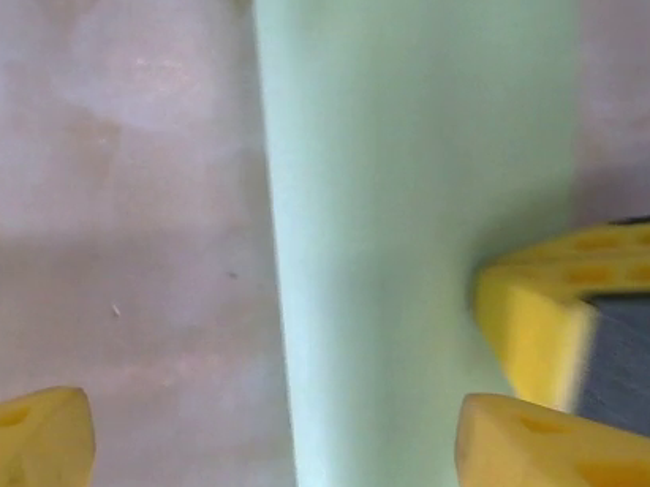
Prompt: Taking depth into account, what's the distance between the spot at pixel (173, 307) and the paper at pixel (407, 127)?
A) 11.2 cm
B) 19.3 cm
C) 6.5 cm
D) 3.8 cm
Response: C)

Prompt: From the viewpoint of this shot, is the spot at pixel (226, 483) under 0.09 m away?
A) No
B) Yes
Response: A)

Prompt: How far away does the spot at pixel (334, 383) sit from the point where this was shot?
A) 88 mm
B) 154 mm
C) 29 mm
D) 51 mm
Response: B)

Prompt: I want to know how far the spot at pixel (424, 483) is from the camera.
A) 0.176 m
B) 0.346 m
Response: A)

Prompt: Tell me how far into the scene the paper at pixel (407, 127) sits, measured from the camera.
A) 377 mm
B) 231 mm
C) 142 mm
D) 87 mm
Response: C)

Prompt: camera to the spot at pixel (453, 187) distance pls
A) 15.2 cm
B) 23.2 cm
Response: A)

